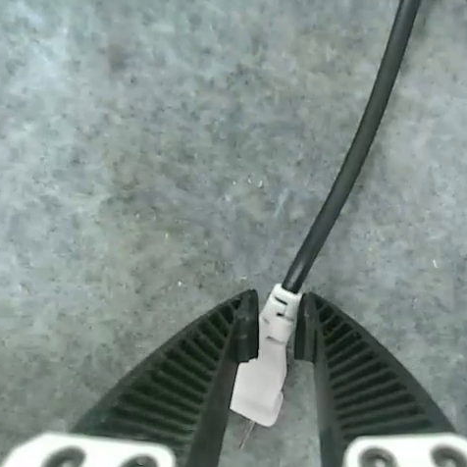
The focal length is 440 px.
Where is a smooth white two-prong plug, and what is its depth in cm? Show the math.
Pixel: (257, 394)
Endpoints: (252, 420), (282, 288)
Apparent size = sqrt((282 - 252)^2 + (420 - 288)^2) = 135 px
True size: about 4.0 cm
Depth = focal length * true size / apparent size = 440 * 4.0 / 135 = 13.0 cm
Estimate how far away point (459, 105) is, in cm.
12.9
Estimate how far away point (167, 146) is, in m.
0.137
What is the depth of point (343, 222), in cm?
13.4
